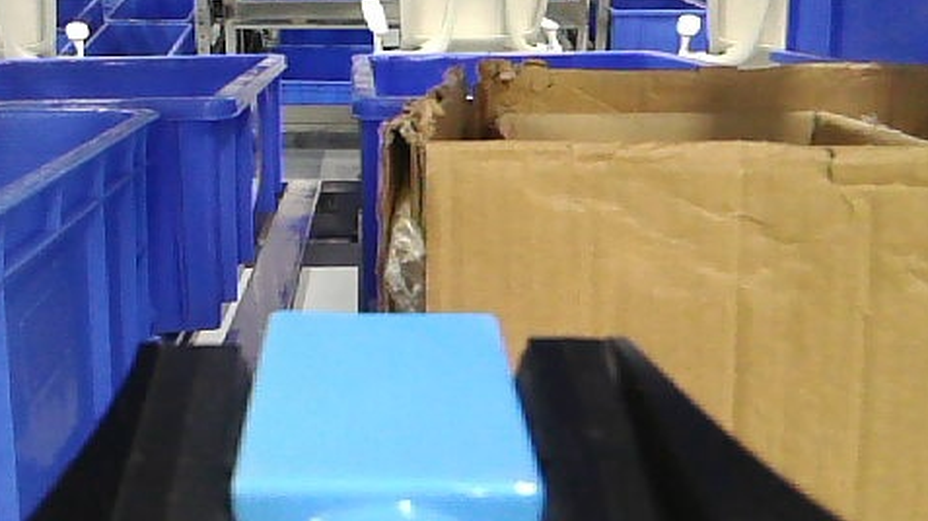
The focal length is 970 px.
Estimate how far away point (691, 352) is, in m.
0.334
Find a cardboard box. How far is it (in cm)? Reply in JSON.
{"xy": [814, 286], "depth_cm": 32.6}
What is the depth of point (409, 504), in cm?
8.7
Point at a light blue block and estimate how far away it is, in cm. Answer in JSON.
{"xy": [390, 490], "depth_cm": 8.7}
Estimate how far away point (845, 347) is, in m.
0.328
